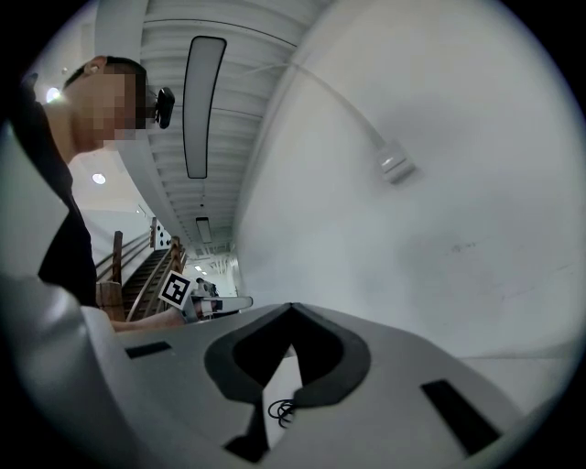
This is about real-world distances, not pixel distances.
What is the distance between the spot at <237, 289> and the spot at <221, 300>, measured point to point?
Approximately 3.305 m.

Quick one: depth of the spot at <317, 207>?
Approximately 0.600 m.

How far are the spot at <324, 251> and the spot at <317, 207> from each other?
Approximately 0.195 m.

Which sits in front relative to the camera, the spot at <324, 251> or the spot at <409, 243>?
The spot at <409, 243>.

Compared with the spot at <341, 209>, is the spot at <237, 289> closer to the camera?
Nope.

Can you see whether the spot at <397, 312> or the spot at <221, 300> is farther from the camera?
The spot at <397, 312>.

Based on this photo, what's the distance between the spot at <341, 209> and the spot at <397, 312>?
Approximately 0.392 m.

